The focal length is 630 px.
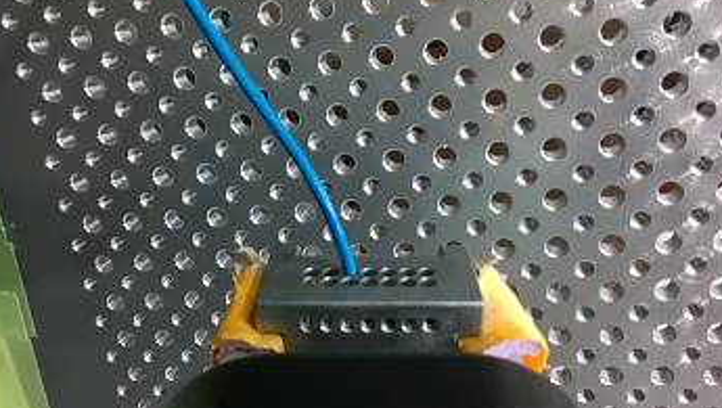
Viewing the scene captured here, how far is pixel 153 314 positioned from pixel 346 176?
11.9 cm

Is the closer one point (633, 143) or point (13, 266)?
point (633, 143)

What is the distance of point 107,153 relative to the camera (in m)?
0.269

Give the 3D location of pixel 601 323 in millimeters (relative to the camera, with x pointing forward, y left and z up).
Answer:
(257, -98, -48)

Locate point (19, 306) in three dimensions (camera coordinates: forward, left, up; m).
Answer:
(0.310, 0.167, -0.050)

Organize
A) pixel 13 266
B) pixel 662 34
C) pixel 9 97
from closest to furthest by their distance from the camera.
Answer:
pixel 662 34 → pixel 9 97 → pixel 13 266

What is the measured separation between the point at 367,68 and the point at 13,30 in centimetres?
14.6

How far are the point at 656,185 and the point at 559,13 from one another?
0.238 feet

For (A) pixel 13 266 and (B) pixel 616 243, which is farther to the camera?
(A) pixel 13 266

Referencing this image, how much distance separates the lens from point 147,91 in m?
0.256

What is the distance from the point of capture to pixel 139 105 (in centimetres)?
25.8

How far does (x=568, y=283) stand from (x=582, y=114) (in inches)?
2.69

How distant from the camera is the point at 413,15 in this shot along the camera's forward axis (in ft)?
0.744

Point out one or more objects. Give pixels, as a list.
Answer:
- grey connector (369, 300)
- blue cable (262, 103)

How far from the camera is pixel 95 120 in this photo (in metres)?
0.265

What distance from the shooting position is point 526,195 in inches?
9.58

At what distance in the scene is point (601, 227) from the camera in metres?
0.242

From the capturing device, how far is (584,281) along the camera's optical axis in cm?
25.2
